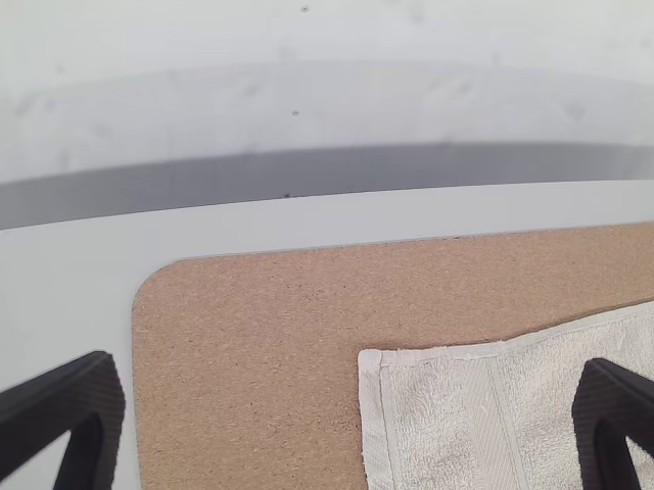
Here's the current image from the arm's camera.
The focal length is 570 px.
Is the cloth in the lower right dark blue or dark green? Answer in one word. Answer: White
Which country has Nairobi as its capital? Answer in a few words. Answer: Kenya
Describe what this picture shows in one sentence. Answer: A pale cloth lies on a brown, cork-like board with a rounded corner on a white surface, with dark gripper fingers at the left and right edges.
Which object lies further away from the lens, pixel (329, 212) or pixel (193, 460)? Answer: Of pixel (329, 212) and pixel (193, 460), the one sitting further away is pixel (329, 212).
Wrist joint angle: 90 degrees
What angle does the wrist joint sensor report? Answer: 90 degrees
which one closer to camera, pixel (358, 249) or the towel at (440, 420)? Answer: In the comparison between pixel (358, 249) and the towel at (440, 420), the closer to the camera is the towel at (440, 420).
What is the Euclidean distance between the towel at (440, 420) and pixel (358, 249)? In m, please. Answer: The distance from the towel at (440, 420) to pixel (358, 249) is 0.126 meters.
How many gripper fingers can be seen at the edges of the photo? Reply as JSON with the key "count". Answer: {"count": 2}
